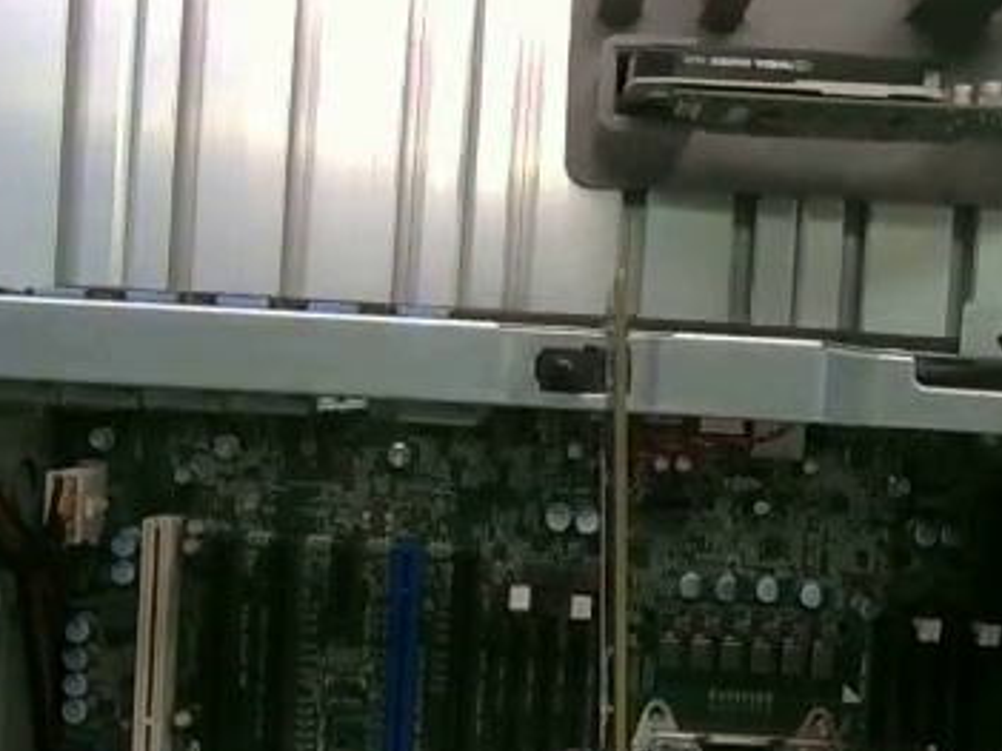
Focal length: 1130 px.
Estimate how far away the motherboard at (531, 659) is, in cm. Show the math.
Real span: about 31.3 cm
Edges: (61, 690), (998, 629)
Span in pixels = sqrt((998 - 61)^2 + (690 - 629)^2) = 939 px
Distance = focal length * real span / span in pixels = 1130 * 31.3 / 939 = 37.7 cm
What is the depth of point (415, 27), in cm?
38.9
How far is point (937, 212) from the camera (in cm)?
39.8
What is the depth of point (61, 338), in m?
0.229
